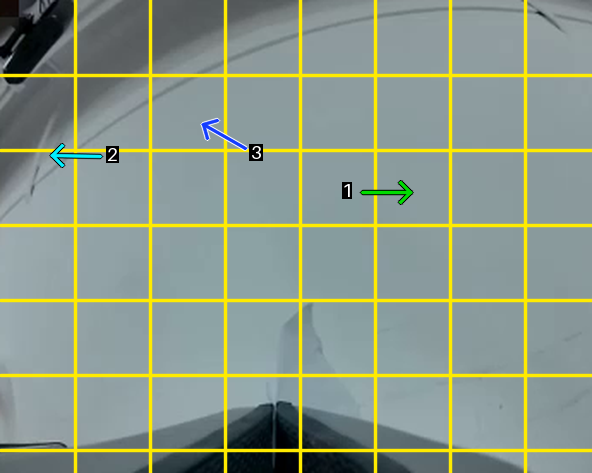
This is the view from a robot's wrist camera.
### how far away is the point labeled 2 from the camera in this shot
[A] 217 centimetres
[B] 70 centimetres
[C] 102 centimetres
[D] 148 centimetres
C

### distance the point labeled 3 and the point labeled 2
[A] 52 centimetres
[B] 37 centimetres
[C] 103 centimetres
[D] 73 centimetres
C

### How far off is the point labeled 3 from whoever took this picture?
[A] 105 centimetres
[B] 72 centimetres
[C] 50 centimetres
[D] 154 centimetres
B

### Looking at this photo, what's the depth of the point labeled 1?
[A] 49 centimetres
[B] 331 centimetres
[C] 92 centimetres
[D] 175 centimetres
A

